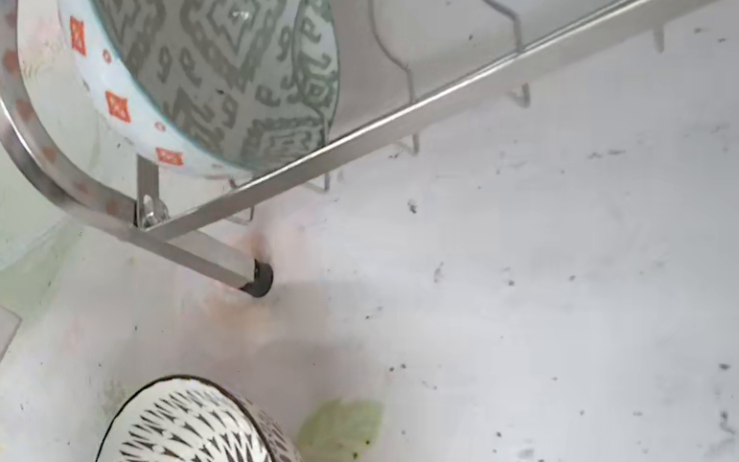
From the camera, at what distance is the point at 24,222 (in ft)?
1.43

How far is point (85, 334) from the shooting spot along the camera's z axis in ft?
1.21

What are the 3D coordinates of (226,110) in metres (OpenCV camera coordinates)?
(-0.061, -0.046, 0.275)

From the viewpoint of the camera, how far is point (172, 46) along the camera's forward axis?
0.27 meters

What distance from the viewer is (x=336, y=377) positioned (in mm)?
280

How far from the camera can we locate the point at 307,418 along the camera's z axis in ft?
0.92

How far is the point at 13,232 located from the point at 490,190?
1.135ft

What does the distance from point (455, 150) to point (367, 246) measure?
1.89 inches

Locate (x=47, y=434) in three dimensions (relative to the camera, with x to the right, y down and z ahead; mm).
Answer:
(-202, 118, 362)

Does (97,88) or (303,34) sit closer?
(97,88)

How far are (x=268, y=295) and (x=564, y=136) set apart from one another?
13.1 centimetres

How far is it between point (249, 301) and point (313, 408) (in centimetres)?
6.3

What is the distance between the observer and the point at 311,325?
11.58 inches

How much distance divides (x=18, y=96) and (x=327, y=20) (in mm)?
125

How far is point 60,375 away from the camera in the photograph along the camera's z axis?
37.0 centimetres

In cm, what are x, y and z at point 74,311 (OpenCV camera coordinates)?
(-18.7, 4.5, 37.9)

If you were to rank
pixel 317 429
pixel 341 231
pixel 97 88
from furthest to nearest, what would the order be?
pixel 341 231
pixel 317 429
pixel 97 88

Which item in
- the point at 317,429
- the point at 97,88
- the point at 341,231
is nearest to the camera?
the point at 97,88

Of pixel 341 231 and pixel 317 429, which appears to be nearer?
pixel 317 429

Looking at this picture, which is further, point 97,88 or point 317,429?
point 317,429

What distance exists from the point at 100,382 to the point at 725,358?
289mm

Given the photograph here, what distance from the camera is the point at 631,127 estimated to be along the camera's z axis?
0.853 ft

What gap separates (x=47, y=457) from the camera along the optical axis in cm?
35.6
